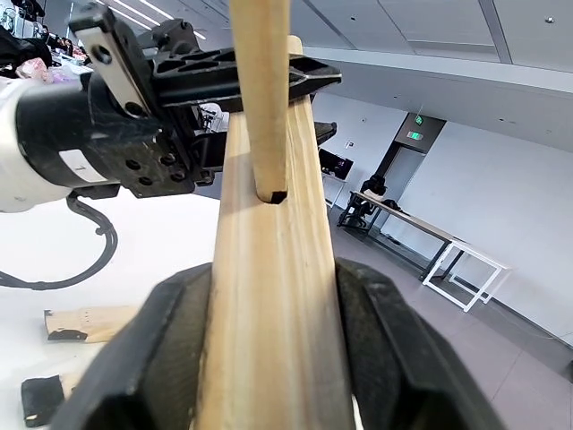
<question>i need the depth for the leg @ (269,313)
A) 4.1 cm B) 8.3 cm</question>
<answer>B) 8.3 cm</answer>
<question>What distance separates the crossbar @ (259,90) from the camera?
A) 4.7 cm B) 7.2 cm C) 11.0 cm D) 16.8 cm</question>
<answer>B) 7.2 cm</answer>
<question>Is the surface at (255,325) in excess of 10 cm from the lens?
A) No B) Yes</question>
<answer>A) No</answer>
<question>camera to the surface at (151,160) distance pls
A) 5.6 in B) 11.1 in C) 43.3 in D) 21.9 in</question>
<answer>A) 5.6 in</answer>
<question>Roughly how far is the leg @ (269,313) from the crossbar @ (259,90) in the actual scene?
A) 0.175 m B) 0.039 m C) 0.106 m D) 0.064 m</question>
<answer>D) 0.064 m</answer>
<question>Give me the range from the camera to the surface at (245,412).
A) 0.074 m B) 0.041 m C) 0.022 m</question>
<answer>A) 0.074 m</answer>
